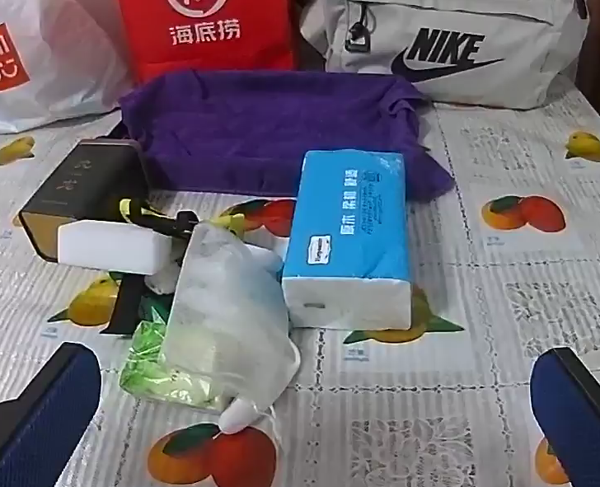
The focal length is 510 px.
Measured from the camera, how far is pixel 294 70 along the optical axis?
631 millimetres

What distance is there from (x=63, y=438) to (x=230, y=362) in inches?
9.14

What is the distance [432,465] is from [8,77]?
0.652m

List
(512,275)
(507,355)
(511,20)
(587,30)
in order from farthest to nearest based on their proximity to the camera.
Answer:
(587,30), (511,20), (512,275), (507,355)

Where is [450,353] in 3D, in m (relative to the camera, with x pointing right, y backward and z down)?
(0.107, -0.347, 0.079)

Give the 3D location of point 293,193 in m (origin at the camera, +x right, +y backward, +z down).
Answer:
(-0.006, -0.494, -0.049)

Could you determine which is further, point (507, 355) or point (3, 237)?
point (3, 237)

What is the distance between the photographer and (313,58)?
696mm

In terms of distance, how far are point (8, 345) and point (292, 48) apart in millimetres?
502

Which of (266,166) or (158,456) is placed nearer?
(158,456)

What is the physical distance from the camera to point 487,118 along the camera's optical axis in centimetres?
58.4

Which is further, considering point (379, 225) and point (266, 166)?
point (266, 166)

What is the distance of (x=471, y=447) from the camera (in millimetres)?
291

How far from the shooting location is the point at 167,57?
65.2cm

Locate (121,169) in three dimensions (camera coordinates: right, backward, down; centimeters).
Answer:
(-16.9, -45.6, -6.8)

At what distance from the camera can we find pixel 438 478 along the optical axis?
278mm

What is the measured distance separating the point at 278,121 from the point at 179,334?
364mm

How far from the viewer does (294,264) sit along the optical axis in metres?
0.351

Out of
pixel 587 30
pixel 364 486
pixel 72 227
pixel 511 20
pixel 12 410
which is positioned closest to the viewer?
pixel 12 410

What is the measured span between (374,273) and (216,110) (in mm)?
382

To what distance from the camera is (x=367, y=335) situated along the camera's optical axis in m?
0.369

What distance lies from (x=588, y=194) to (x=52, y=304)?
0.531 m

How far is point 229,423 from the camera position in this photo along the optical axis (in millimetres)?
310
